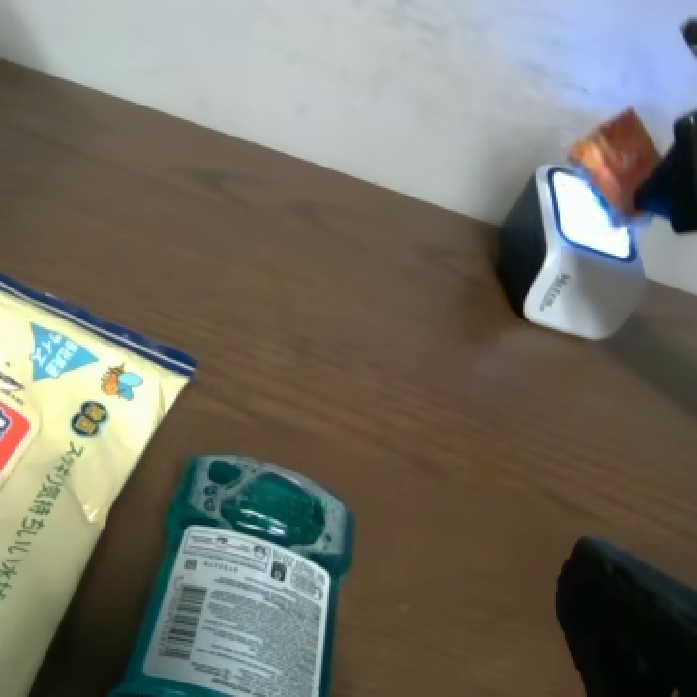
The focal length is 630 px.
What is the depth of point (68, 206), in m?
0.419
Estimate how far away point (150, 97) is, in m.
0.573
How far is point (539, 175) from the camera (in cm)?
50.6
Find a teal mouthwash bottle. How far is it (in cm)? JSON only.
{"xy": [237, 630], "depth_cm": 20.1}
